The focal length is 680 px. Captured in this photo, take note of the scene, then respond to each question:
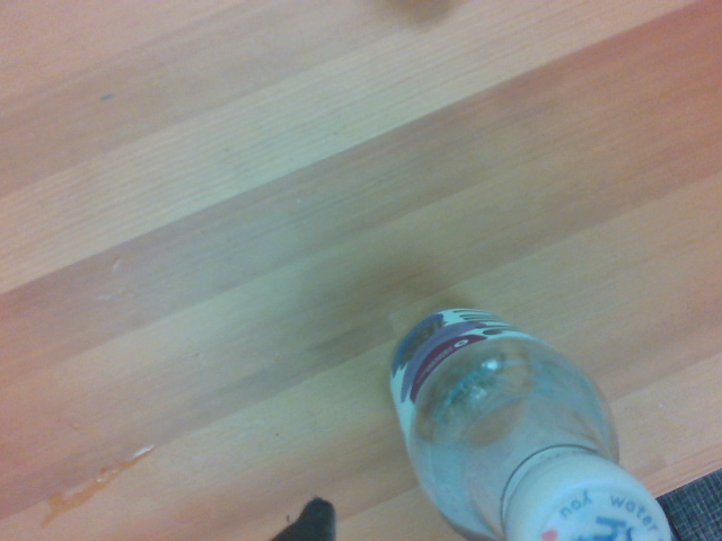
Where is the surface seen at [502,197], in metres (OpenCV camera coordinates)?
(0.074, -0.035, 0.364)

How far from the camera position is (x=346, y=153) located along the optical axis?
361mm

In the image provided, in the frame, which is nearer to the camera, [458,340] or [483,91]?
[458,340]

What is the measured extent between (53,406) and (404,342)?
18.2 cm

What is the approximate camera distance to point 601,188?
36.7 cm

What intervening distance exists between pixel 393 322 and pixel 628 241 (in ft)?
0.438

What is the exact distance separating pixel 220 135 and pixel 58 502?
205 mm

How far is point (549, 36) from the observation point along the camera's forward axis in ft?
1.199

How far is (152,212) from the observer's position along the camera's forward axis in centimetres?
35.5

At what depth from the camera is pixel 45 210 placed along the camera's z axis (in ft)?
1.153

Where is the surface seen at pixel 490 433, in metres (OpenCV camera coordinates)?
(0.041, 0.055, 0.221)

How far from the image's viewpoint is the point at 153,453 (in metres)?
0.354

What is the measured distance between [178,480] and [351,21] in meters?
0.256

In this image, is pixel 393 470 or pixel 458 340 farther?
pixel 393 470

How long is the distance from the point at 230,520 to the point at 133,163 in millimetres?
191

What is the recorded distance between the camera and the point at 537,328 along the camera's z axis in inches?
14.37

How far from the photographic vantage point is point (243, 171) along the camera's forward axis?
1.173 ft

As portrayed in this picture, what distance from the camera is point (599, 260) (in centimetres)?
36.7

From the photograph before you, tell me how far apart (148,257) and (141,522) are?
0.136 meters

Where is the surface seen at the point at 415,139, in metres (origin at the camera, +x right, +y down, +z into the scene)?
(0.028, -0.066, 0.362)
